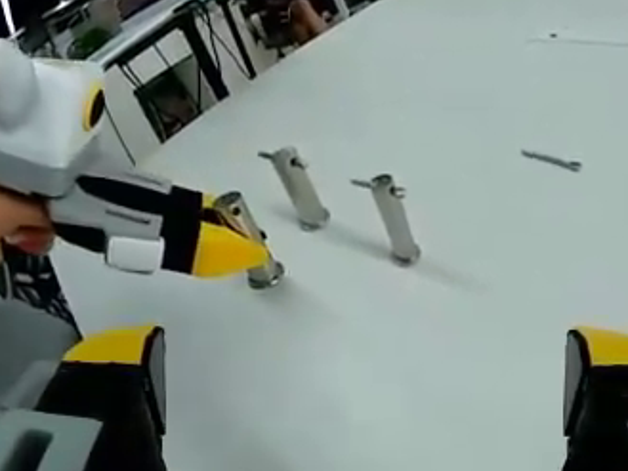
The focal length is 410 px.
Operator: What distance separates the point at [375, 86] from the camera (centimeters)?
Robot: 46.7 centimeters.
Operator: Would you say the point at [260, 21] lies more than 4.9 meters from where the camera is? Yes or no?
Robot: No.
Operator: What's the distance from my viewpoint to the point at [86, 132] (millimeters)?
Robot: 194 millimeters.
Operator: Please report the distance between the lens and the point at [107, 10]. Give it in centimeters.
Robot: 429.5 centimeters.
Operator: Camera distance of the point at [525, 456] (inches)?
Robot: 5.6 inches.
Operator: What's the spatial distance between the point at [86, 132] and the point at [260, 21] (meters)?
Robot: 2.363 meters.
